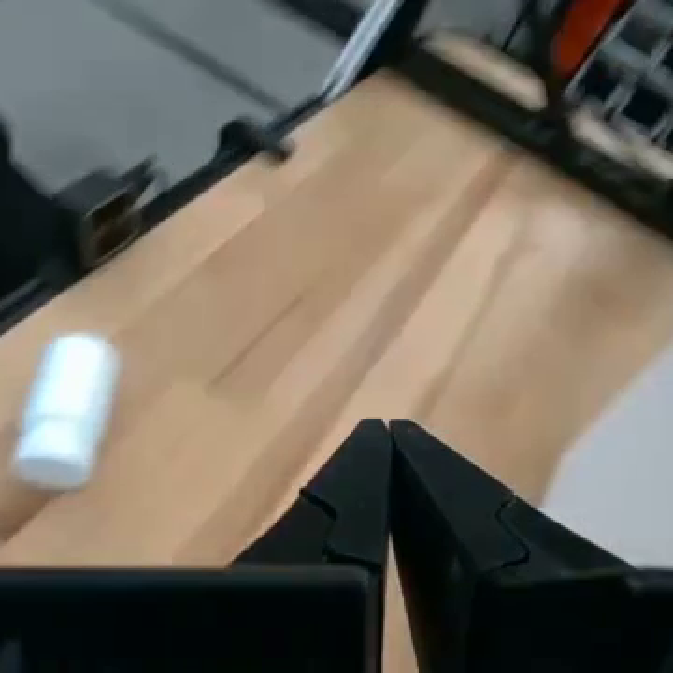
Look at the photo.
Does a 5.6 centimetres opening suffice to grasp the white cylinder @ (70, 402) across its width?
yep
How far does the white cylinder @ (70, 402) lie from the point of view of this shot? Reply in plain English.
The white cylinder @ (70, 402) sits about 29.6 centimetres away.
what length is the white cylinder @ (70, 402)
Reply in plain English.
around 8.0 centimetres
